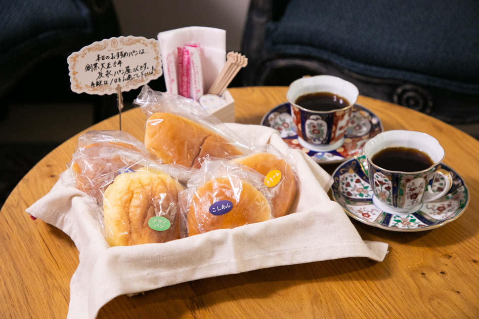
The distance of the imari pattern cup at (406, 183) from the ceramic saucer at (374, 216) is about 2.1 inches.
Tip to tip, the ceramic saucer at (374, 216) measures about 5.8 inches.
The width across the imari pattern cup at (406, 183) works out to 3.5 inches.
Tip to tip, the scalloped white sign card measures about 4.2 inches.
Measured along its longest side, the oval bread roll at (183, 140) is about 4.3 inches.
